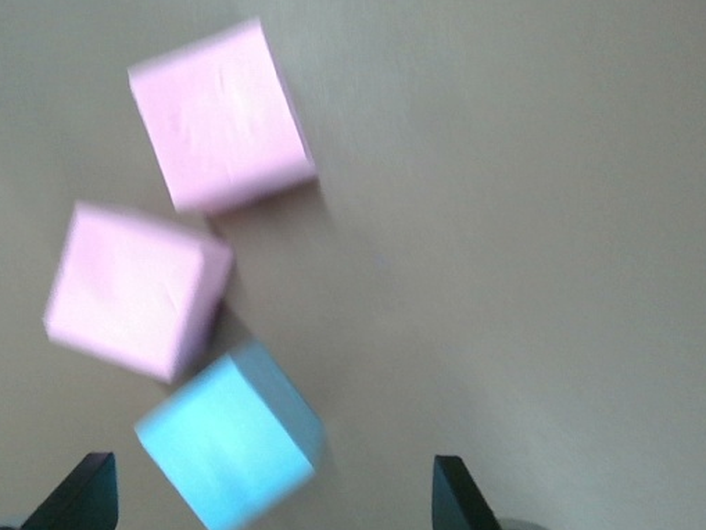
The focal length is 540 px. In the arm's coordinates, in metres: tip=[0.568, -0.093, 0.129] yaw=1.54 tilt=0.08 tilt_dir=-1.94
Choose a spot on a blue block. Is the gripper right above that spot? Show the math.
Blue block: at (229, 446)
Where the gripper would land: (307, 378)
Offset right in the picture ~ -0.032 m
Offset up in the picture ~ -0.017 m
Picture right, in the arm's axes = (cos(yaw), sin(yaw)) = (cos(1.54), sin(1.54)) = (0.031, 1.000)
Picture up, in the arm's axes = (-sin(yaw), cos(yaw)) = (-1.000, 0.031)
Move = offset right * picture right + offset up * picture up = -0.032 * (0.031, 1.000) + (-0.017) * (-1.000, 0.031) = (0.016, -0.033) m
New position = tip + move = (0.568, -0.093) + (0.016, -0.033) = (0.584, -0.126) m
Distance to move = sqrt(0.016**2 + (-0.033)**2) = 0.037 m
Lined up (within 0.02 m)? 0.037 >= 0.02, so no
